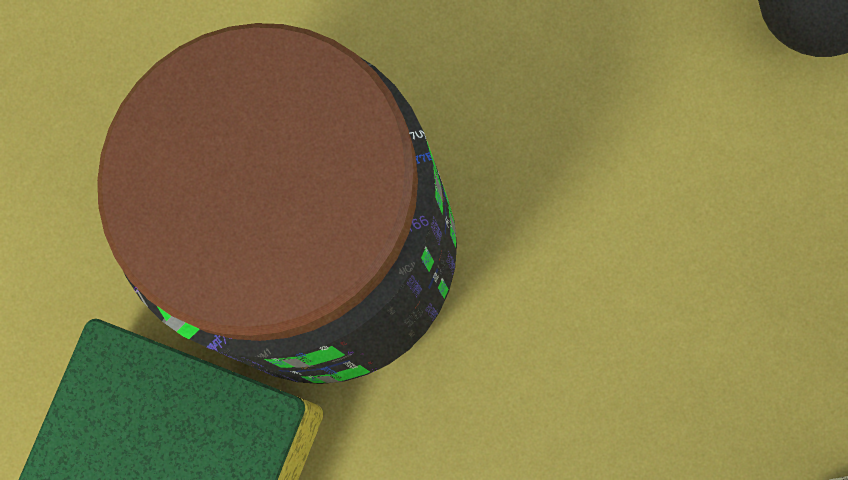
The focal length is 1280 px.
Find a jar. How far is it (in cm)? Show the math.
Position in the image: (278, 204)
Endpoints: (214, 350), (350, 51)
Apparent span = √((350 − 214)² + (350 − 51)²) = 328 px
Real span ≈ 8.6 cm
Distance from the camera = focal length × real span / apparent span = 1280 × 8.6 / 328 = 33.6 cm
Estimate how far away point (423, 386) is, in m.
0.42
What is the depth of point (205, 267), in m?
0.32
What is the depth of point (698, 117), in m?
0.43
